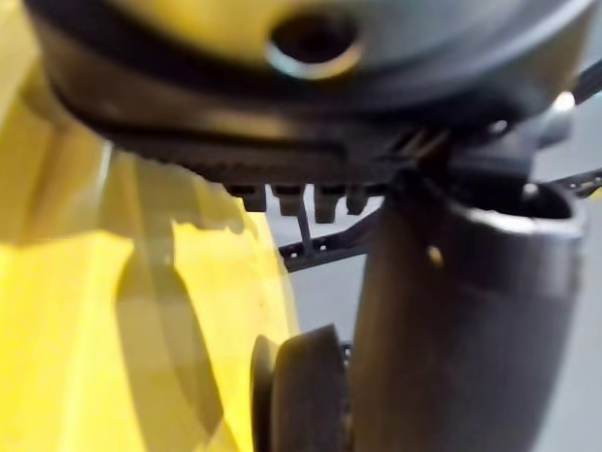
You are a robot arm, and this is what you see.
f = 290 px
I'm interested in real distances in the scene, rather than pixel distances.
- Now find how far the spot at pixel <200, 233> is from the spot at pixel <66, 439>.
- 7.4 centimeters
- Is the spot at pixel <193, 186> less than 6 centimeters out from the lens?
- No
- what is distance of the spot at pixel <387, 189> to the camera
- 6.7 centimeters
